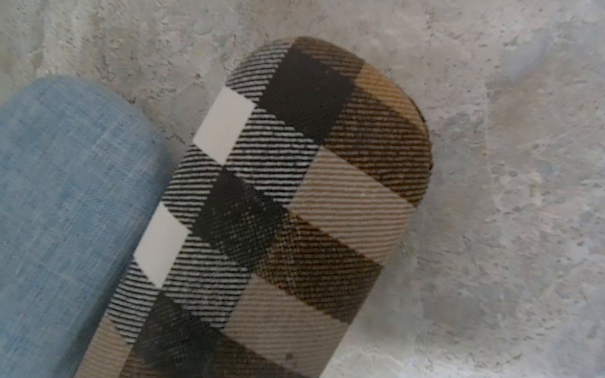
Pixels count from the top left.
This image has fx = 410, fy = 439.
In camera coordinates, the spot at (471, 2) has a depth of 119 mm.
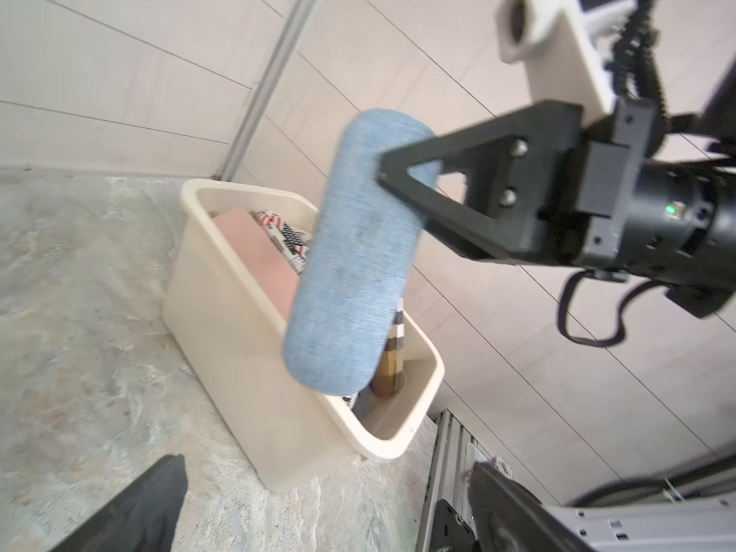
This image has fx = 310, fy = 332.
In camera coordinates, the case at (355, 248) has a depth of 164 mm.
